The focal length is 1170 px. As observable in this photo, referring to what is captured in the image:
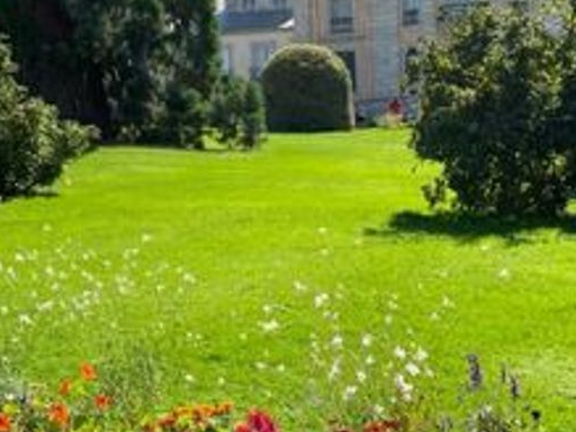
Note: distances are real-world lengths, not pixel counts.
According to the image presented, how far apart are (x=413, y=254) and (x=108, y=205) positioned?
14.5 feet

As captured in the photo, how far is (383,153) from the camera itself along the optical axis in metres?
23.1

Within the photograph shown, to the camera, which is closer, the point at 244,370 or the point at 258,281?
the point at 244,370

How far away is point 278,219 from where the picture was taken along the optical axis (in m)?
11.1

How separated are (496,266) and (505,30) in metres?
4.45

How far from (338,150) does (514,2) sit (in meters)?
11.8

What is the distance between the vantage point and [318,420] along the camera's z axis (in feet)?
16.6

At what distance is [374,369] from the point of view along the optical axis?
557 centimetres

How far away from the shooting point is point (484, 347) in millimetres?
6242

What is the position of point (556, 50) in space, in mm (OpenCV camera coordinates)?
(2789, -1729, 12209)

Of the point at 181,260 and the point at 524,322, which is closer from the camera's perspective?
the point at 524,322

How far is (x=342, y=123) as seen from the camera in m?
36.1

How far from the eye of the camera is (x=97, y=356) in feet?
19.9

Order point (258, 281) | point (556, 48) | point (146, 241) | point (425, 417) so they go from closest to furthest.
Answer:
point (425, 417) → point (258, 281) → point (146, 241) → point (556, 48)

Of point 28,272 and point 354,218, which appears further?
point 354,218

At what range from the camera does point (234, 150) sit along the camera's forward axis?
23172 millimetres

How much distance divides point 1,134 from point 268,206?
10.1 ft

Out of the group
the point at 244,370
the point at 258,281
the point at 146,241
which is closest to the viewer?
the point at 244,370

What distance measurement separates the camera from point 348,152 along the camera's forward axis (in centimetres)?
2360

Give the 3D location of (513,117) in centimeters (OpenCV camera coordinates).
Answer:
(220, -97, 1152)

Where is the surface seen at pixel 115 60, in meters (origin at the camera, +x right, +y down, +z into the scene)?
(-3.21, -2.89, 21.52)

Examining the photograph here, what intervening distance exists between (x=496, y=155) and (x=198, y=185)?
14.4 feet

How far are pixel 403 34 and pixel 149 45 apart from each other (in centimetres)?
3665
